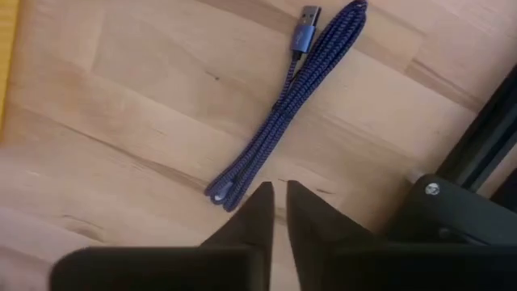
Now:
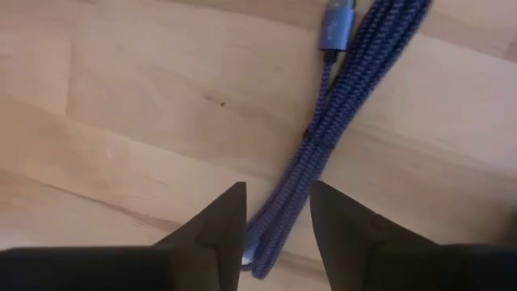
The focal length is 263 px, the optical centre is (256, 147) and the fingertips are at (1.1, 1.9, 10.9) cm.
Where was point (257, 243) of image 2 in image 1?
[228, 184]
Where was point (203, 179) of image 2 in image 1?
[193, 133]
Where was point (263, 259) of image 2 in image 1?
[233, 196]
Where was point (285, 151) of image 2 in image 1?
[257, 118]
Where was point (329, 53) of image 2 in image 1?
[296, 53]
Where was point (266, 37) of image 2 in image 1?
[255, 35]
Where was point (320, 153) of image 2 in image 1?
[282, 120]
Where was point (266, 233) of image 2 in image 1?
[236, 177]
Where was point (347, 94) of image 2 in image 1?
[304, 82]
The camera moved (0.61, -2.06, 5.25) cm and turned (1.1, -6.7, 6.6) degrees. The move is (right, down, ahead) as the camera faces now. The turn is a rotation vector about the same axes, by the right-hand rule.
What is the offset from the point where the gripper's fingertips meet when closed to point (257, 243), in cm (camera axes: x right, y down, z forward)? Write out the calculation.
Same point in image 1: (228, 184)
Lens distortion: small
Without the rotation = (228, 184) rotated by (-1.1, 6.7, -6.6) degrees = (263, 190)
Parallax in y = 190 − 243 = -53 px
Pixels from centre = 190 − 147 = 43 px
Depth = (focal length × move down − pixels from centre × move ahead) ÷ parallax = (263 × (-2.06) − 43 × 5.25) ÷ (-53) = (-541.78 − 225.75) ÷ (-53) = -767.53 ÷ (-53) = 14.5 cm
Right of the camera = (x − centre x) × depth ÷ focal length = (257 − 256) × 14.5 ÷ 263 = 0.1 cm
Down from the camera = (y − centre y) × depth ÷ focal length = (243 − 147) × 14.5 ÷ 263 = 5.3 cm
From the fingertips = (right, down, depth) − fingertips = (0.1, 5.3, 14.5) − (1.1, 1.9, 10.9) = (-1.0, 3.4, 3.6) cm
Between the fingers? no
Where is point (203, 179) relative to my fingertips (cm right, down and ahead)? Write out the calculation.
Same point in image 1: (193, 133)
Lens distortion: small
Without the rotation = (193, 133) rotated by (-1.1, 6.7, -6.6) degrees = (224, 144)
Parallax in y = 144 − 179 = -35 px
Pixels from centre = 144 − 147 = -3 px
Depth = (focal length × move down − pixels from centre × move ahead) ÷ parallax = (263 × (-2.06) − (-3) × 5.25) ÷ (-35) = (-541.78 − (-15.75)) ÷ (-35) = -526.03 ÷ (-35) = 15.0 cm
Right of the camera = (x − centre x) × depth ÷ focal length = (203 − 256) × 15.0 ÷ 263 = -3.0 cm
Down from the camera = (y − centre y) × depth ÷ focal length = (179 − 147) × 15.0 ÷ 263 = 1.8 cm
From the fingertips = (right, down, depth) − fingertips = (-3.0, 1.8, 15.0) − (1.1, 1.9, 10.9) = (-4.1, -0.1, 4.1) cm
Between the fingers? no
